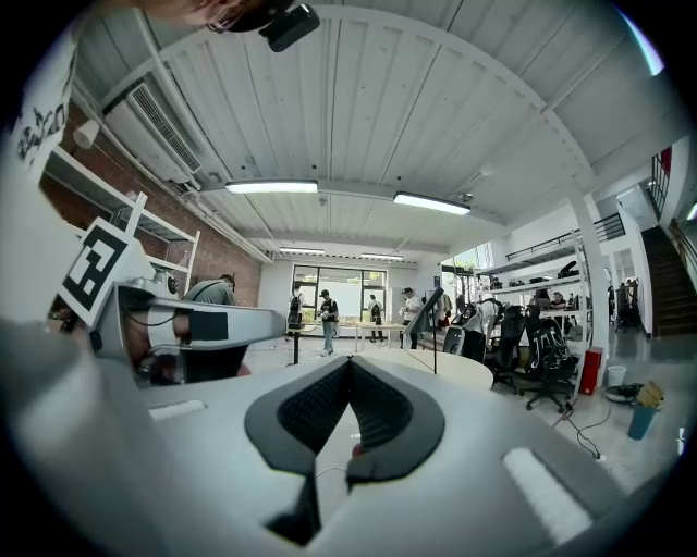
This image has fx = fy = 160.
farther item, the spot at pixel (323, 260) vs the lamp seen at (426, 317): The spot at pixel (323, 260)
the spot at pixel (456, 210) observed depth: 1.73 metres
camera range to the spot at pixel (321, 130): 1.16 metres
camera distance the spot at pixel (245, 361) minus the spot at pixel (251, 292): -1.90 metres
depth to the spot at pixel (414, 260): 4.36 metres
